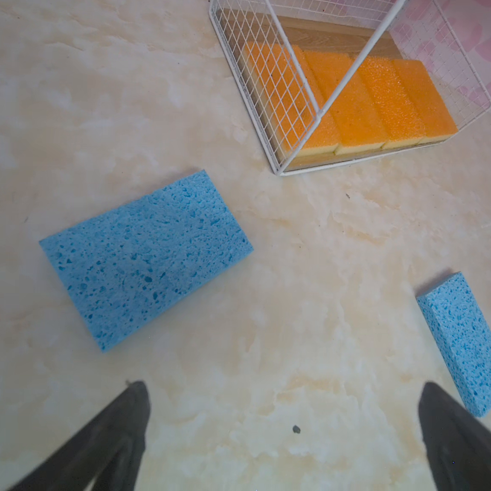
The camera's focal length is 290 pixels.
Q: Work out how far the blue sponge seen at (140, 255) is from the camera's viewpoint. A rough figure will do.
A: Close to 8 in.
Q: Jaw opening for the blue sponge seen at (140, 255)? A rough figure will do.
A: Best guess: 3 in.
